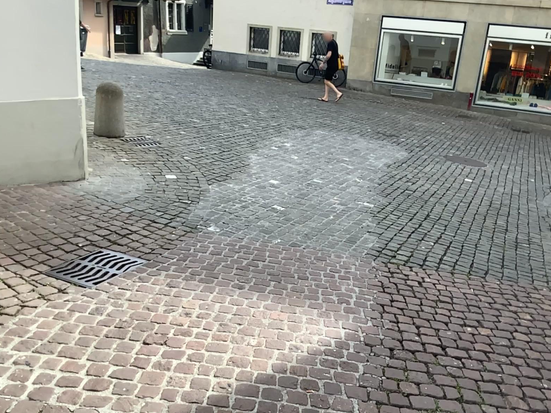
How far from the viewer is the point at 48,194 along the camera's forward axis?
463 centimetres

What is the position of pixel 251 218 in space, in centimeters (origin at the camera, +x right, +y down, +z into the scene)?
(-21, 10, 478)

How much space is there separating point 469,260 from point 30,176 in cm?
378

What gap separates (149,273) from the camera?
345 centimetres

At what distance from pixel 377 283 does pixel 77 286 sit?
1.90 m

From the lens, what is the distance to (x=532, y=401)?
2557 millimetres

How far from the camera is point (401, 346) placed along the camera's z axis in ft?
9.62

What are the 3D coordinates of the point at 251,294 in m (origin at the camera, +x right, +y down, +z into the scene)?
(-0.14, 0.53, 3.34)

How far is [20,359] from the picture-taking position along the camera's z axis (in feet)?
7.94

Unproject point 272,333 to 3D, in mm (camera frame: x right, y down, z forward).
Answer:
(-16, 669, 2908)

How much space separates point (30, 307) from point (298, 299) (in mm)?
1481

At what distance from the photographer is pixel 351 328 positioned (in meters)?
3.07

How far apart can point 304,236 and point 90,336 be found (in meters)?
2.18

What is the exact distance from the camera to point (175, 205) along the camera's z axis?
485cm

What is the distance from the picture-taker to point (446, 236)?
15.9 ft

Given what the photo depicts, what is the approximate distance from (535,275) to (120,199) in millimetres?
3440

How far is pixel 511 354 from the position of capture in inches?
118

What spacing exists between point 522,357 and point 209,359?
1694 mm
